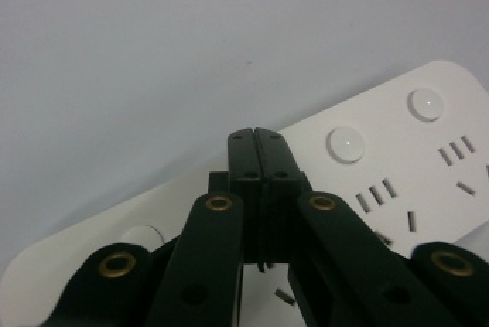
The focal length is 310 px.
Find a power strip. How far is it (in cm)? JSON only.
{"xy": [416, 150], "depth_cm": 12.5}
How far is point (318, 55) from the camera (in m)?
0.171
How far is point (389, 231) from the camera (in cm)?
11.5
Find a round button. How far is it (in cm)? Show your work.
Location: (345, 139)
Opposite edges: (346, 126), (346, 163)
Apparent size = 163 − 126 = 37 px
Actual size ≈ 1.5 cm
Depth = focal length × actual size / apparent size = 310 × 1.5 / 37 = 12.6 cm
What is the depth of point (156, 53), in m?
0.163
